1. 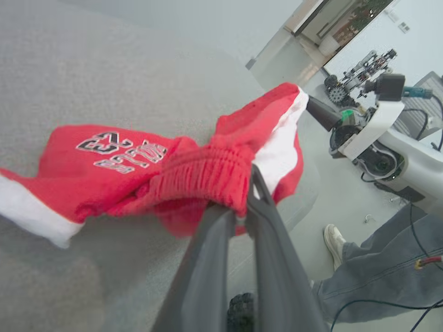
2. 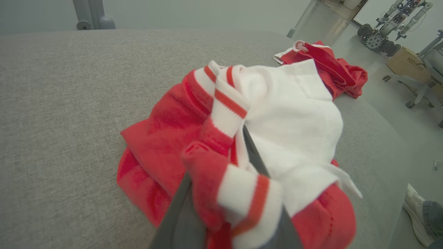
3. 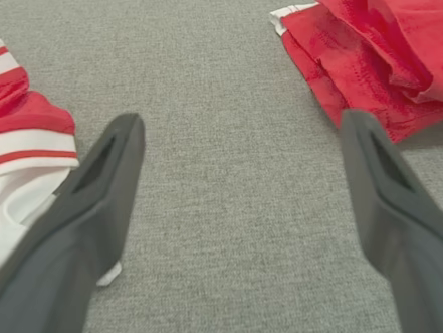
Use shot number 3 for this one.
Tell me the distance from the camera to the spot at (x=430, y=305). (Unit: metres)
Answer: around 0.072 m
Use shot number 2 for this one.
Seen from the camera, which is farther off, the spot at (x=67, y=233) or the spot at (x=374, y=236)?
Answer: the spot at (x=374, y=236)
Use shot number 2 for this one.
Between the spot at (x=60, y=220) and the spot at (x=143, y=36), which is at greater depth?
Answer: the spot at (x=143, y=36)
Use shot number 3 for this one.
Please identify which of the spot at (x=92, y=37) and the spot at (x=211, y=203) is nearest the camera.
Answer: the spot at (x=211, y=203)
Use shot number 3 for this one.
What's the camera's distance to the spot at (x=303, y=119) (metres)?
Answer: around 0.270 m
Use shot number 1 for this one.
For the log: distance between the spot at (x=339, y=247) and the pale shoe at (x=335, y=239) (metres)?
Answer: around 0.036 m
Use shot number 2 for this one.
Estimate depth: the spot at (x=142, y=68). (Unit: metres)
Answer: around 0.198 m
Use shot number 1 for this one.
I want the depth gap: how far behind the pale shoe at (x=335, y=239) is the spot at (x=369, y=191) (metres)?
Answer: around 0.891 m
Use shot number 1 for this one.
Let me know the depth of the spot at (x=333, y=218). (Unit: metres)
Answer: around 1.254 m
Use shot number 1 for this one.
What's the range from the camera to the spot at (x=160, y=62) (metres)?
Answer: around 0.398 m
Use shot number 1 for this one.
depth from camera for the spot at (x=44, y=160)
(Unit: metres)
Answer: around 0.183 m
